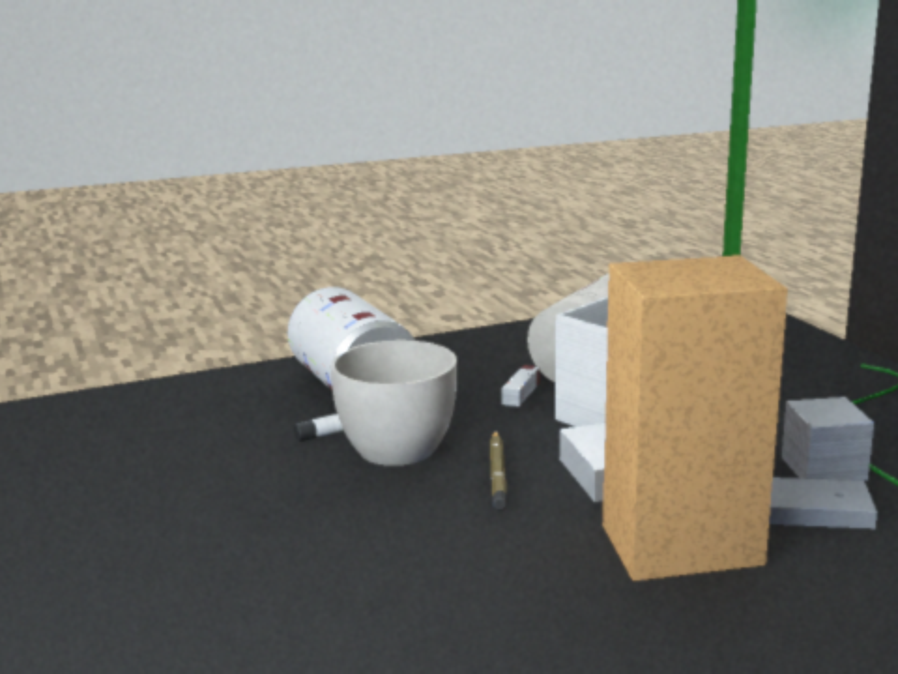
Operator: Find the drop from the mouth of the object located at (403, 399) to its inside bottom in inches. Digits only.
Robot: 2.5
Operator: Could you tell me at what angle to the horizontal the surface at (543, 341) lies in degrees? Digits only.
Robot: 90
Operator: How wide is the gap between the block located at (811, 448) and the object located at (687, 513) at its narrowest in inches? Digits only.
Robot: 2.8
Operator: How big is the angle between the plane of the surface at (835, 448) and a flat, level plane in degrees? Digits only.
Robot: 90
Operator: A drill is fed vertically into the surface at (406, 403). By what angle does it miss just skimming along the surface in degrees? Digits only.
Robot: 2
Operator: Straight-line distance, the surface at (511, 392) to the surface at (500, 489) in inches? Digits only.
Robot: 6.3
